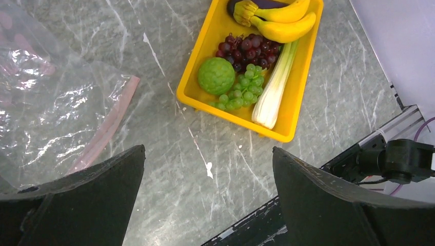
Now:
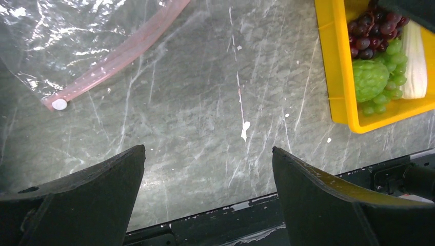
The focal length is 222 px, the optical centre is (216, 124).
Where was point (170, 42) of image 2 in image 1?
[129, 123]
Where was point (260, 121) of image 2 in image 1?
[219, 158]
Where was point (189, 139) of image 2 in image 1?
[166, 192]
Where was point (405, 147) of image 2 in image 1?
[351, 138]
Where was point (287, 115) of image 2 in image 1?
[240, 146]
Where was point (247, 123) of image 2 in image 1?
[209, 163]
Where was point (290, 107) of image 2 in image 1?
[240, 140]
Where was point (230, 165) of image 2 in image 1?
[206, 202]
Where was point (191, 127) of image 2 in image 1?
[164, 182]
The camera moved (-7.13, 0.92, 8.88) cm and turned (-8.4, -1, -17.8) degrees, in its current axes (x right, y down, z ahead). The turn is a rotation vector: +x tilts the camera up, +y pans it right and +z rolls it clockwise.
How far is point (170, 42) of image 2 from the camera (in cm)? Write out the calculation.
In image 1: (129, 123)
Lens distortion: small
With the camera's turn undone = (129, 123) rotated by (8.4, 1, 17.8) degrees = (141, 64)
Disparity in x = 141 - 170 = -29 px
Pixels from centre = 141 - 216 = -75 px
Depth = (focal length * move right - pixels from centre * move ahead) / disparity = (222 * (-7.13) - (-75) * 8.88) / (-29) = (-1582.86 - (-666)) / (-29) = -916.86 / (-29) = 31.6 cm
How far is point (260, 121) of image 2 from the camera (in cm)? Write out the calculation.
In image 1: (219, 158)
Lens distortion: small
With the camera's turn undone = (219, 158) rotated by (8.4, 1, 17.8) degrees = (217, 126)
Disparity in x = 217 - 260 = -43 px
Pixels from centre = 217 - 216 = 1 px
Depth = (focal length * move right - pixels from centre * move ahead) / disparity = (222 * (-7.13) - 1 * 8.88) / (-43) = (-1582.86 - 8.88) / (-43) = -1591.74 / (-43) = 37.0 cm
